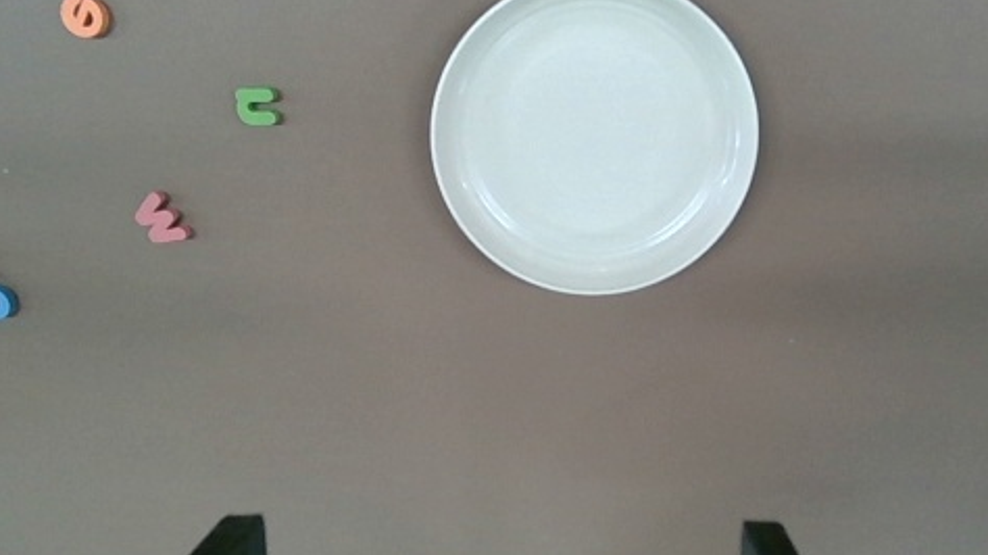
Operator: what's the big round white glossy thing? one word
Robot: Plate
Operator: is the beige plate at (597, 132) on the gripper's right side
Robot: Yes.
Operator: Camera distance of the beige plate at (597, 132)? Roughly is fine.
Robot: 0.51 meters.
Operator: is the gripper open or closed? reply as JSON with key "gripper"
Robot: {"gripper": "open"}
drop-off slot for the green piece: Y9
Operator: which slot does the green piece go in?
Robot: Slot Y9
Operator: Which direction, up or down in its own view, must the hand go to point right at the beige plate at (597, 132)?
Robot: Up.
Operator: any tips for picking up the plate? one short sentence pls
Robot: Grip it gently by the rim and keep it level.
